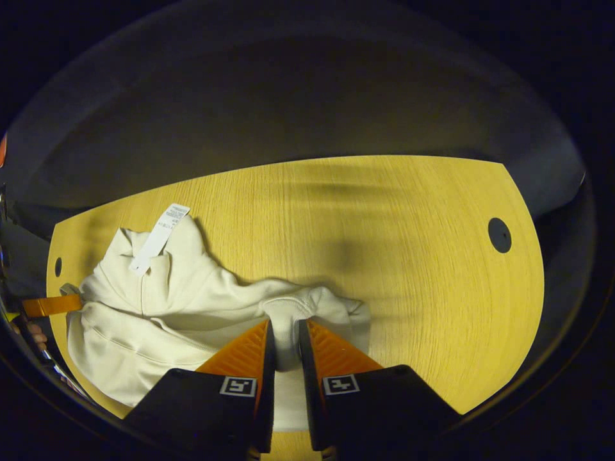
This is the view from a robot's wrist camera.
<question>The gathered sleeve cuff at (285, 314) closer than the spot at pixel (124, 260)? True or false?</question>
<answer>True</answer>
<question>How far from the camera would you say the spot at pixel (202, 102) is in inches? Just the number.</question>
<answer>5.7</answer>
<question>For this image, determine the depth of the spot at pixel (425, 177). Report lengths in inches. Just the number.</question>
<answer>9.8</answer>
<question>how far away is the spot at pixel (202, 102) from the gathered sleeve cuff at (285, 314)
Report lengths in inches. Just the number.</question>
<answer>9.2</answer>
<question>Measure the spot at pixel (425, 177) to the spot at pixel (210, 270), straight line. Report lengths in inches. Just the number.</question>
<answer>11.9</answer>
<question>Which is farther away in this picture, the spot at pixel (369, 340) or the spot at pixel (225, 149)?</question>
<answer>spot at pixel (225, 149)</answer>
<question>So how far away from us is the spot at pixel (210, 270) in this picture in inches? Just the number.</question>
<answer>7.4</answer>
